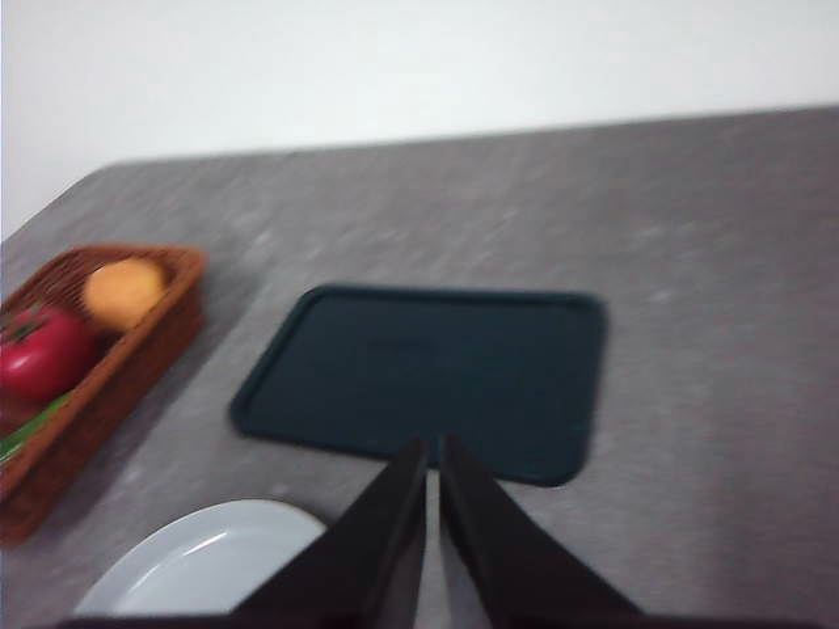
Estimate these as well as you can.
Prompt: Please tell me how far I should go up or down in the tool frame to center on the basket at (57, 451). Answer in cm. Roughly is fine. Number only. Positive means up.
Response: -17

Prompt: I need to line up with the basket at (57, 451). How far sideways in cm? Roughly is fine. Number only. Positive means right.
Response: -27

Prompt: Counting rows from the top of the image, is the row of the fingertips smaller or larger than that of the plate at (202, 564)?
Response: Smaller

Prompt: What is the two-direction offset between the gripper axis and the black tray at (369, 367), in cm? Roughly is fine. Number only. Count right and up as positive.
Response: -5, -13

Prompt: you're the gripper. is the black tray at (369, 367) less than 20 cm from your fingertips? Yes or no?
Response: No

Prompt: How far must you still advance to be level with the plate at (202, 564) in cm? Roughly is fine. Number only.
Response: 18

